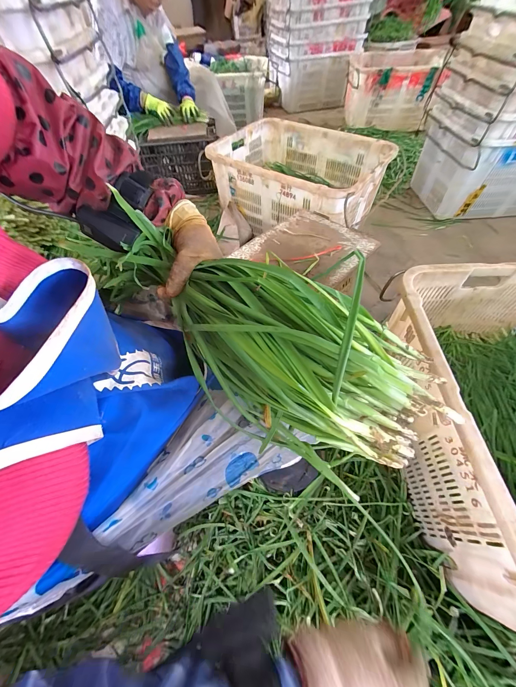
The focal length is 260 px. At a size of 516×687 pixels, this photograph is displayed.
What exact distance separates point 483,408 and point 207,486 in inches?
26.67

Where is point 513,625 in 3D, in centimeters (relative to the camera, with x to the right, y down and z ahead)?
(37.8, 41.7, 38.0)

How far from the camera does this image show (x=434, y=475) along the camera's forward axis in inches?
20.39

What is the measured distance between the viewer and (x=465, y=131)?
3.423ft

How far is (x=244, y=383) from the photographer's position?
0.263 meters

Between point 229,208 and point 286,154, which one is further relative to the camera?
point 286,154

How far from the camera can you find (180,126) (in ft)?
4.693

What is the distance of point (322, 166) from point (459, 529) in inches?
55.86

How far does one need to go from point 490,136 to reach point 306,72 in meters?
1.722

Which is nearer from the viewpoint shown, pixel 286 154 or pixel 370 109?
pixel 286 154

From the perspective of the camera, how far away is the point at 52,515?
0.540 feet

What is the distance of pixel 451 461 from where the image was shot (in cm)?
46.5

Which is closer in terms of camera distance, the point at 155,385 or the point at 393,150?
the point at 155,385

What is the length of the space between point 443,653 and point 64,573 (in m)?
0.582

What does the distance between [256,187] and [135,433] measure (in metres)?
1.058

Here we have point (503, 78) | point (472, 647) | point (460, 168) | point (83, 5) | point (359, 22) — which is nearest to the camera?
point (472, 647)

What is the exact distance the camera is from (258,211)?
1.096m

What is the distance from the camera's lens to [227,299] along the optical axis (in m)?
0.255

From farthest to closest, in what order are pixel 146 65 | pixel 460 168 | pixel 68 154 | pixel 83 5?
1. pixel 146 65
2. pixel 460 168
3. pixel 83 5
4. pixel 68 154

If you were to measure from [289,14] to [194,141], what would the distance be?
145.2cm

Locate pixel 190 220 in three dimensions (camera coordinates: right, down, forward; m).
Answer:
(-0.084, -0.152, 0.316)

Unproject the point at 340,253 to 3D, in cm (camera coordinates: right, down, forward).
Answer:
(25.4, -27.7, 79.4)

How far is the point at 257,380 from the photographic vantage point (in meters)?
0.252
